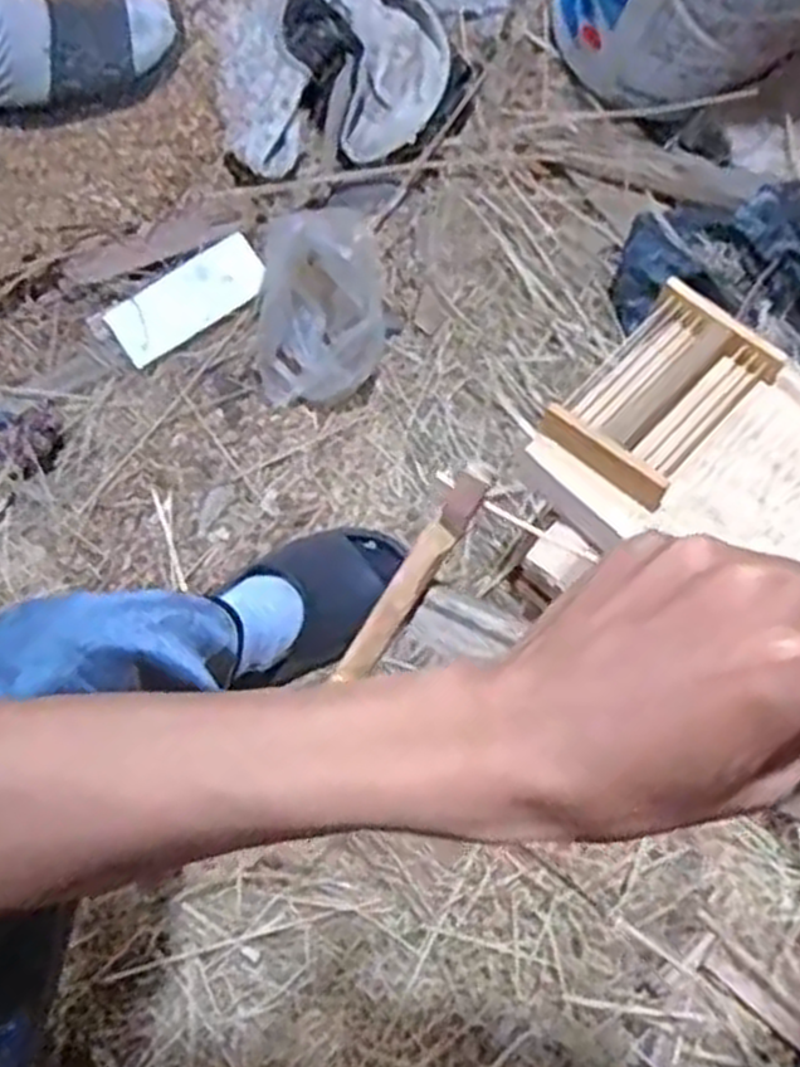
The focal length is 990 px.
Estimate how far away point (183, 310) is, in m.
0.977
